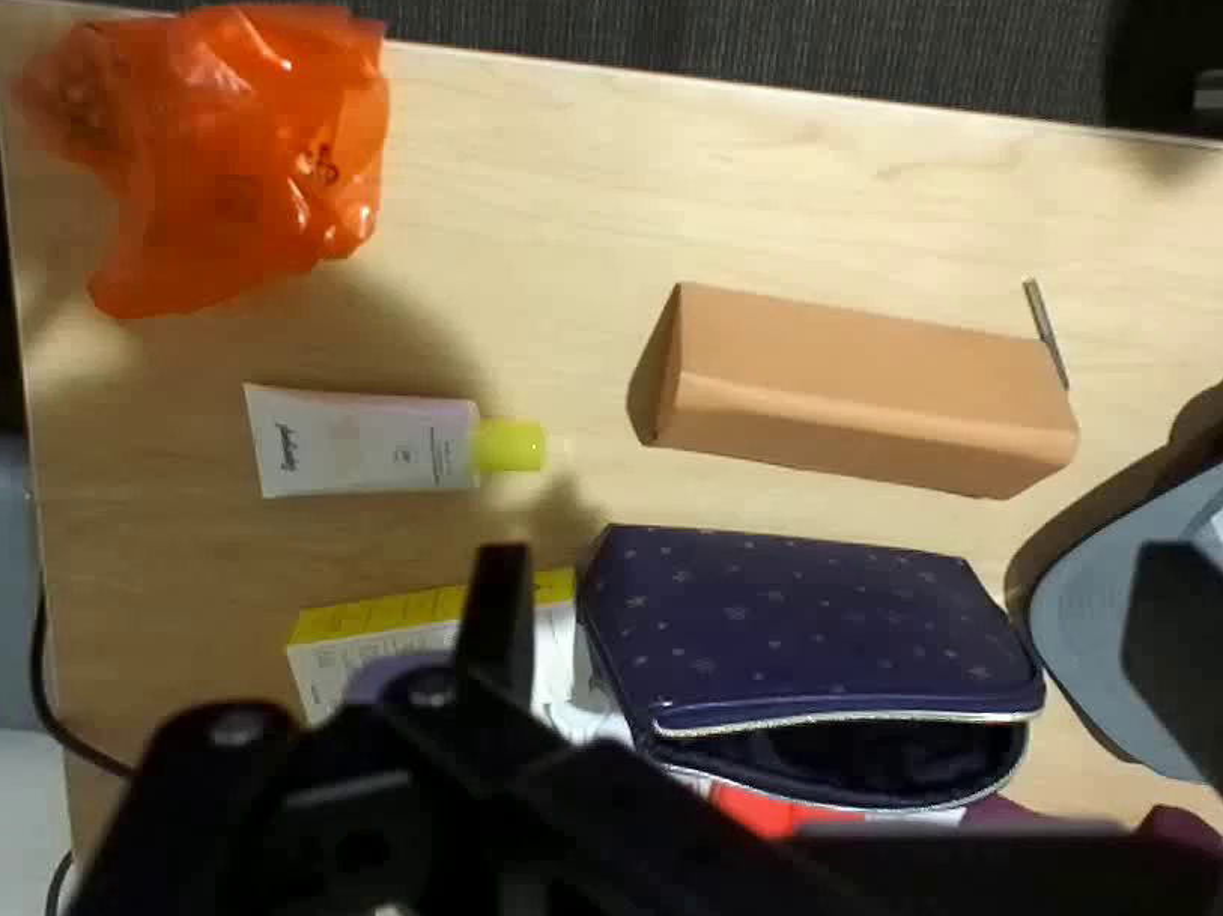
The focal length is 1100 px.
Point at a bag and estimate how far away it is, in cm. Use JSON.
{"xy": [220, 104], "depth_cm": 40.1}
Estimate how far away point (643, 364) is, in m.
0.48
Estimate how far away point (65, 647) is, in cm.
52.4
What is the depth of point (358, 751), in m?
0.11
